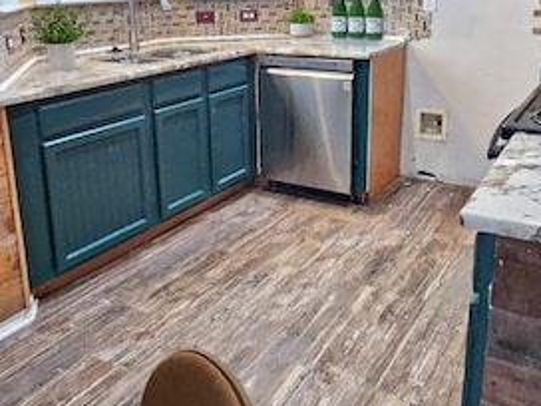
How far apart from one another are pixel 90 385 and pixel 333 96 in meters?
1.94

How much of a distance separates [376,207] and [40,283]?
190cm

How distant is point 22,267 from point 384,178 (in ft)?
7.19

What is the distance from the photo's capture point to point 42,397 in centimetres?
208

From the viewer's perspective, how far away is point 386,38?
3.62 m

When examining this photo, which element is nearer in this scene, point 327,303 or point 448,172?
point 327,303

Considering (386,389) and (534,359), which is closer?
(534,359)

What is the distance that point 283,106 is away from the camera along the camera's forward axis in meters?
3.48

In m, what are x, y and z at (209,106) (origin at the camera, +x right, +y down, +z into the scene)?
(-0.33, -0.55, 3.23)

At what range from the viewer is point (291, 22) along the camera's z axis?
3874 mm

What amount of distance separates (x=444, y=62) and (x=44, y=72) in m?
2.33

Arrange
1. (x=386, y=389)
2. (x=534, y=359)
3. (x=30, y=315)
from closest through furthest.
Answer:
(x=534, y=359)
(x=386, y=389)
(x=30, y=315)

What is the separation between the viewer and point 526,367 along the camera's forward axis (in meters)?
1.17

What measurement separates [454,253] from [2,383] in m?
2.04

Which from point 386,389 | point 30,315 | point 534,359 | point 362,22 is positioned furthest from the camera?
point 362,22

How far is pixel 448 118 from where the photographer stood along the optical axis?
12.1 ft

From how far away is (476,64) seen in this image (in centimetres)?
349

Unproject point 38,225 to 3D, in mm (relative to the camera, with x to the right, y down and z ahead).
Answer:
(-943, 78, 2459)

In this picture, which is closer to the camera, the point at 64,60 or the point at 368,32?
the point at 64,60

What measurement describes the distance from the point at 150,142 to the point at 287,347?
1.23 metres

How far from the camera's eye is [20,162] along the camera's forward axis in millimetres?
2314

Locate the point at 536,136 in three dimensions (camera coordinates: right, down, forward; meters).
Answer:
(0.73, -0.19, 1.59)

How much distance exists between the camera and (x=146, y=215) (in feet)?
9.86
